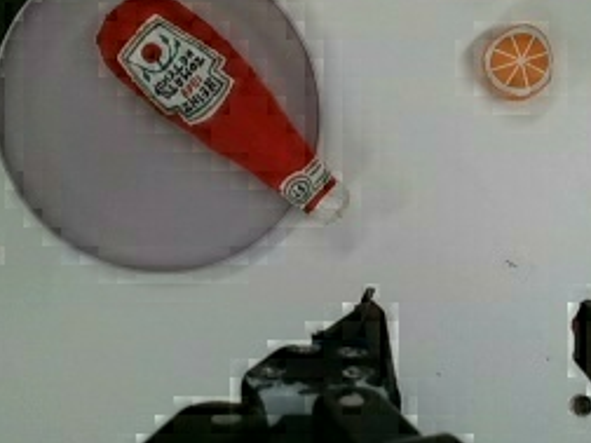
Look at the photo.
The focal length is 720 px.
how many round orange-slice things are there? just one
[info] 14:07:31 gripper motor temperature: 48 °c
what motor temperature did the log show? 48 °c
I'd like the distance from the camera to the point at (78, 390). roughly 561 mm
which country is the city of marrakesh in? marrakesh is in morocco.
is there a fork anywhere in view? no, there isn't
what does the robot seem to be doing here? moving items on or off a plate
